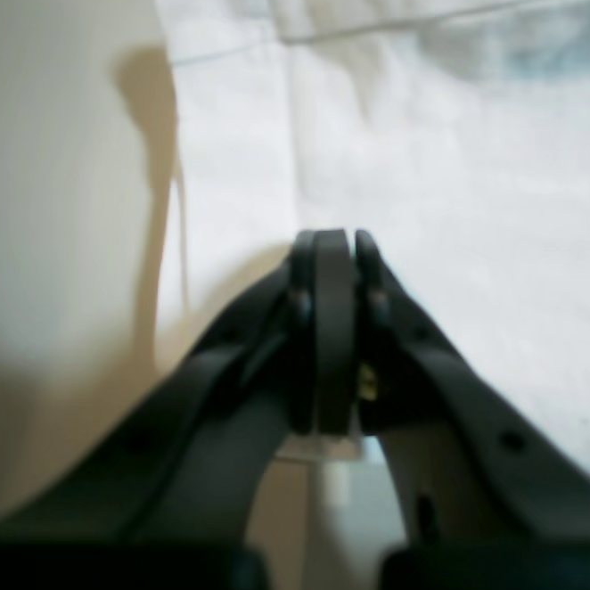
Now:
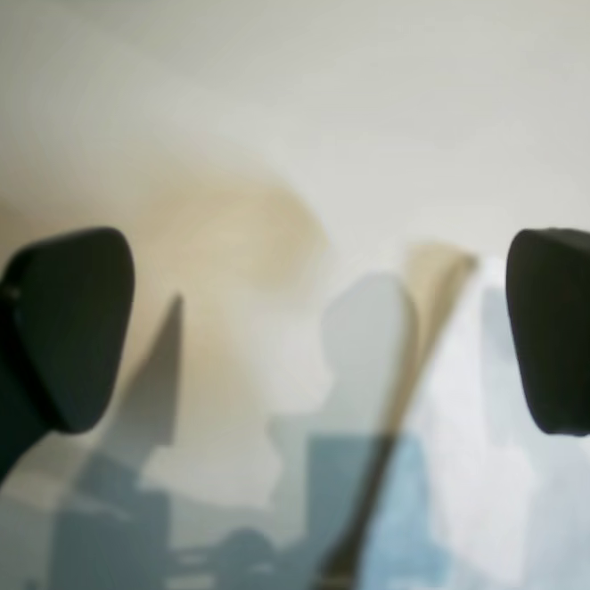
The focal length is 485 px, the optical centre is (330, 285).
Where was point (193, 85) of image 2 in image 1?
out of view
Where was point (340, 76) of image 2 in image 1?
out of view
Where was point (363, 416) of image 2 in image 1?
out of view
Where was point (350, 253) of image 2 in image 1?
out of view
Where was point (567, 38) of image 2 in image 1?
out of view
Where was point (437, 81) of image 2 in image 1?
out of view
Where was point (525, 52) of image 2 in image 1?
out of view
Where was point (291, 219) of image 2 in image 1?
out of view
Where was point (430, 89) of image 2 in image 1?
out of view
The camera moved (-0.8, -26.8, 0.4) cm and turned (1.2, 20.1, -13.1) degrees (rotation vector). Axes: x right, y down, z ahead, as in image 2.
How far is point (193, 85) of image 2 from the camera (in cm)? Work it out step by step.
Match in image 1: out of view, so can't triangulate
Depth ≈ 16.3 cm
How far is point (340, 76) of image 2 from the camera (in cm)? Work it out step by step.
Match in image 1: out of view, so can't triangulate
Depth ≈ 16.8 cm
